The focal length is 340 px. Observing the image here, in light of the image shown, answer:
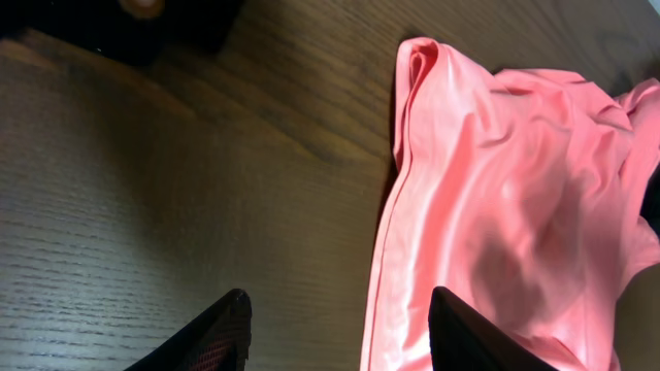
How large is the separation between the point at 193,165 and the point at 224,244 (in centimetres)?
4.9

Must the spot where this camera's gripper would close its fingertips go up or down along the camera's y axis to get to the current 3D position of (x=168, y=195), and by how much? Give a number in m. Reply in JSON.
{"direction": "up", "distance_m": 0.029}

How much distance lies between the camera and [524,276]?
324 millimetres

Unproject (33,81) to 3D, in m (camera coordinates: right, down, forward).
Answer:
(-0.136, -0.047, 0.151)

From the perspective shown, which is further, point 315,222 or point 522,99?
point 522,99

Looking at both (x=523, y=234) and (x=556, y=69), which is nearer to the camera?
(x=523, y=234)

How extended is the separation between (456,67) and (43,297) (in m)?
0.290

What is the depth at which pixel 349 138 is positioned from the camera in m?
0.233

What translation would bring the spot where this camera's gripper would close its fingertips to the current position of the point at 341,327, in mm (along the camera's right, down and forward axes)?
(7, 67, 143)

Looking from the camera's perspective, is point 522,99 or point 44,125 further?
point 522,99

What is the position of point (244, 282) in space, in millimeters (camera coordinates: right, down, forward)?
(-53, 59, 203)

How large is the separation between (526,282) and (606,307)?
0.469ft

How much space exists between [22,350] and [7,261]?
43 millimetres

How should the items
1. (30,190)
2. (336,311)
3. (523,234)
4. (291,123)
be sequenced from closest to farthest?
(30,190), (291,123), (336,311), (523,234)

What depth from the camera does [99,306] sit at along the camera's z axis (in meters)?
0.168

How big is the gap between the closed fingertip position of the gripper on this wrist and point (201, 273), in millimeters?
122

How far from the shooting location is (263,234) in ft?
0.681

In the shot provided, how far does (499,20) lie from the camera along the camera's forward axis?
0.305 m

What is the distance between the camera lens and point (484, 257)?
0.300 m

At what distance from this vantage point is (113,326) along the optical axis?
17.1 centimetres

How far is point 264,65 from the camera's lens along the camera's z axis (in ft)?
0.662

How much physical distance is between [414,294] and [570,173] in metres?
0.218

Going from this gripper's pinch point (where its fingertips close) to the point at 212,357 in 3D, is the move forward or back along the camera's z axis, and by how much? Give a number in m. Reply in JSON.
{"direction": "back", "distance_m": 0.026}

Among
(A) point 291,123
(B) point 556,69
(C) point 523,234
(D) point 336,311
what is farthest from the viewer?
(B) point 556,69

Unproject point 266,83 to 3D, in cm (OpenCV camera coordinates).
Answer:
(-4.0, -6.2, 20.3)

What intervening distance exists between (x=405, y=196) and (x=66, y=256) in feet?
0.694

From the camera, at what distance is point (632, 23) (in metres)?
0.430
